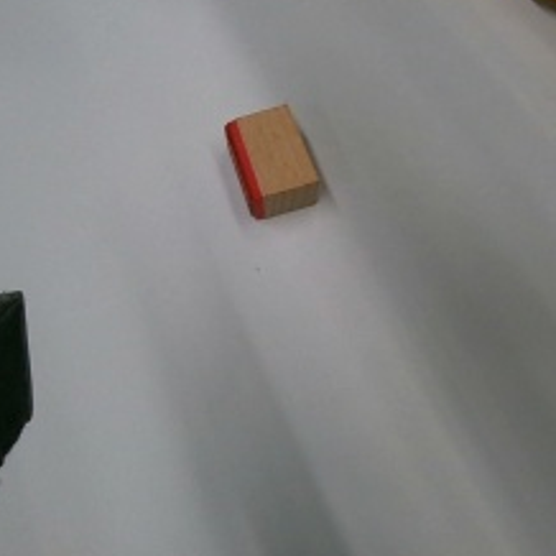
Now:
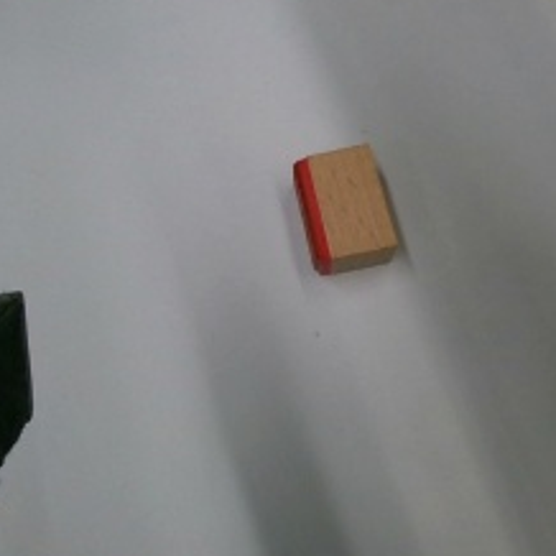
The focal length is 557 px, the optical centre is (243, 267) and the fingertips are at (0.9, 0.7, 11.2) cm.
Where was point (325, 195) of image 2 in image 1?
[253, 146]
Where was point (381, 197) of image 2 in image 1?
[301, 144]
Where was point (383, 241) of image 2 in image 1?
[306, 178]
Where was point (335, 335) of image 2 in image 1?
[274, 268]
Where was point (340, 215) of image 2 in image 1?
[268, 161]
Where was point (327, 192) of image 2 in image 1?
[255, 145]
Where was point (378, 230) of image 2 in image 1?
[301, 170]
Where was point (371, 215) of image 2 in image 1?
[294, 159]
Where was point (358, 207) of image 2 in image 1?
[282, 154]
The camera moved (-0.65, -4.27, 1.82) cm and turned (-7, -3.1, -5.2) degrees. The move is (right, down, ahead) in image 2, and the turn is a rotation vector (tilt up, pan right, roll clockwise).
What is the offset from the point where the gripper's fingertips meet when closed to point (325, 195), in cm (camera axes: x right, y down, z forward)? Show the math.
In image 1: (253, 146)
Lens distortion: small
With the camera's turn undone = (253, 146) rotated by (7, 3.1, 5.2) degrees = (299, 75)
Disparity in y = 75 - 195 = -120 px
Pixels from centre = 75 - 267 = -192 px
Depth = (focal length * move down - pixels from centre * move ahead) / disparity = (557 * (-4.27) - (-192) * 1.82) / (-120) = (-2378.39 - (-349.44)) / (-120) = -2028.95 / (-120) = 16.9 cm
Right of the camera = (x - centre x) * depth / focal length = (325 - 243) * 16.9 / 557 = 2.5 cm
Down from the camera = (y - centre y) * depth / focal length = (195 - 267) * 16.9 / 557 = -2.2 cm
From the fingertips = (right, down, depth) - fingertips = (2.5, -2.2, 16.9) - (0.9, 0.7, 11.2) = (1.6, -2.9, 5.7) cm
Would the fingertips close on that exact spot? no
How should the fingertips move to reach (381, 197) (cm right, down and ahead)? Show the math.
In image 1: (301, 144)
Lens distortion: small
With the camera's turn undone = (301, 144) rotated by (7, 3.1, 5.2) degrees = (349, 77)
Disparity in y = 77 - 197 = -120 px
Pixels from centre = 77 - 267 = -190 px
Depth = (focal length * move down - pixels from centre * move ahead) / disparity = (557 * (-4.27) - (-190) * 1.82) / (-120) = (-2378.39 - (-345.8)) / (-120) = -2032.59 / (-120) = 16.9 cm
Right of the camera = (x - centre x) * depth / focal length = (381 - 243) * 16.9 / 557 = 4.2 cm
Down from the camera = (y - centre y) * depth / focal length = (197 - 267) * 16.9 / 557 = -2.1 cm
From the fingertips = (right, down, depth) - fingertips = (4.2, -2.1, 16.9) - (0.9, 0.7, 11.2) = (3.3, -2.8, 5.7) cm
Would the fingertips close on that exact spot? no
